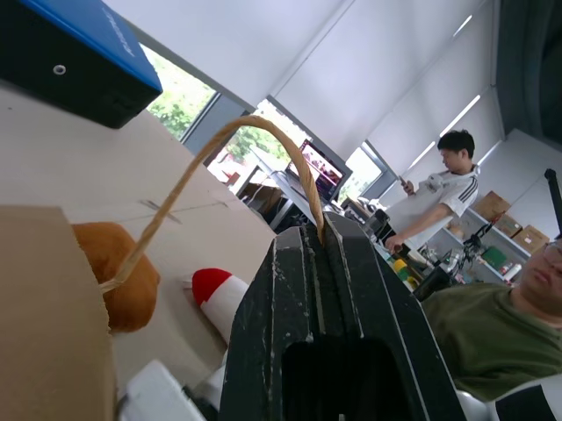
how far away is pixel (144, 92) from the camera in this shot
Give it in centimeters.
48.9 centimeters.
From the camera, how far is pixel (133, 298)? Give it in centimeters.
22.9 centimeters or so.
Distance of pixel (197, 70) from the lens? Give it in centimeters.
Approximately 115.7 centimeters.
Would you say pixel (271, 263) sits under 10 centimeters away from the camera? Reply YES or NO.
YES.
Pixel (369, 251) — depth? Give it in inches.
Approximately 2.8 inches.
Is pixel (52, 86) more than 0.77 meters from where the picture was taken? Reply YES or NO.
NO.
